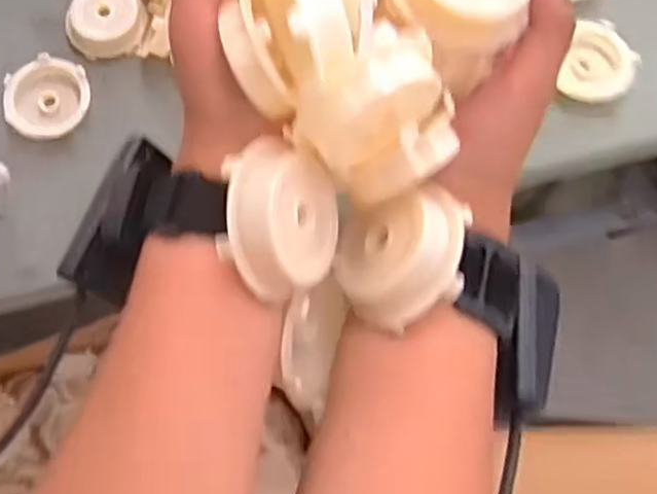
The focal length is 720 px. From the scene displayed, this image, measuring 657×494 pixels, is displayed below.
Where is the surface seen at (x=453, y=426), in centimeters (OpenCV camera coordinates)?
(4.2, 6.2, 28.0)

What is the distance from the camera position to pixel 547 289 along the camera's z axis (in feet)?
1.173

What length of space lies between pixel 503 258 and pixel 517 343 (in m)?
0.045

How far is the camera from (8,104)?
18.13 inches

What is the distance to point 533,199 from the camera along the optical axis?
3.744 feet

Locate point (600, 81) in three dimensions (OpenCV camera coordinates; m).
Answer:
(0.188, -0.119, 0.532)

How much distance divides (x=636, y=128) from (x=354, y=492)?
0.369 meters

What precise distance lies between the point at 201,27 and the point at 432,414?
0.542 feet

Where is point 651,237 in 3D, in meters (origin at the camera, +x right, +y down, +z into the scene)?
(0.541, -0.028, 1.351)

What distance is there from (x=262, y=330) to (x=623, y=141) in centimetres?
36.0

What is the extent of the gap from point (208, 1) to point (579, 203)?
96.1cm

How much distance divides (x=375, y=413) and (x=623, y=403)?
46.67 inches

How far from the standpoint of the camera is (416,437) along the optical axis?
277mm

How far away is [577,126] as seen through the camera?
0.532 m

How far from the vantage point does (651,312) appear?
4.473 feet

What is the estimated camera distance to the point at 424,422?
0.915 feet

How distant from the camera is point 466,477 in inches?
10.77

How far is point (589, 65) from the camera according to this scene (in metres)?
0.534
